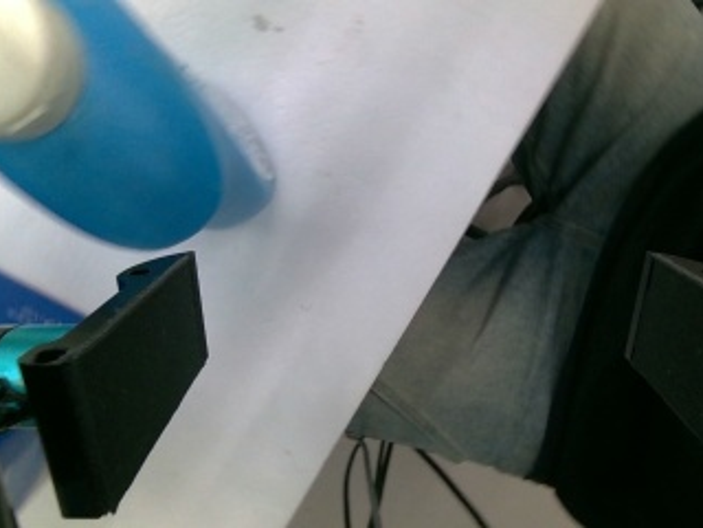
Question: Work out how far the surface at (682, 328) is from the camera's viewpoint. Tell me briefly.
Answer: Roughly 8.4 cm from the viewpoint.

Question: Depth-wise, which is further back, the bottle at pixel (128, 166) or the surface at (51, 236)? Tell me briefly.
Answer: Farther: the surface at (51, 236)

Question: The surface at (266, 504) or the surface at (143, 190), which one's closer? Answer in a sentence.
Answer: The nearer one is the surface at (143, 190).

